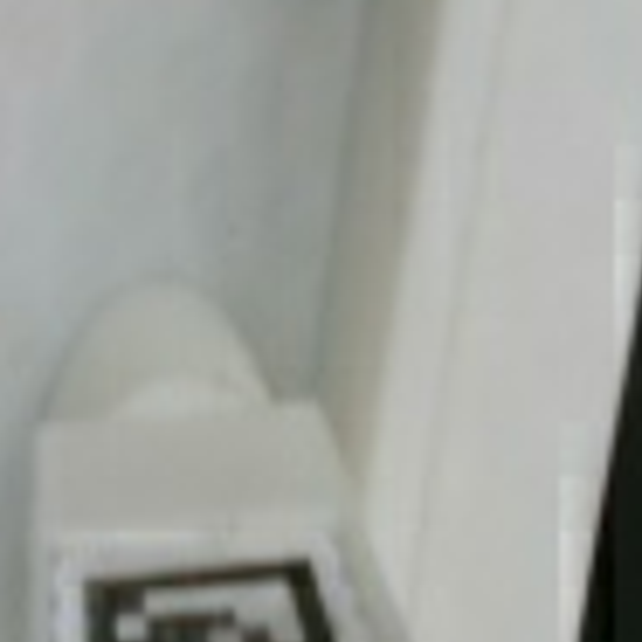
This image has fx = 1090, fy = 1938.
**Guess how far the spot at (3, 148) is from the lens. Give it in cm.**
The depth is 13.5 centimeters.

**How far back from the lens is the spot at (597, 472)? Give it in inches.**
It's 5.1 inches away.

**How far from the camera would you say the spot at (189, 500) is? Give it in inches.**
The camera is 3.7 inches from the spot at (189, 500).

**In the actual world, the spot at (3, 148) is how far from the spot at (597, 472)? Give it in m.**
The distance is about 0.075 meters.

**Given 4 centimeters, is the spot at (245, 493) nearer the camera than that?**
No.

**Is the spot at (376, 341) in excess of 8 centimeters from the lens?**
Yes.

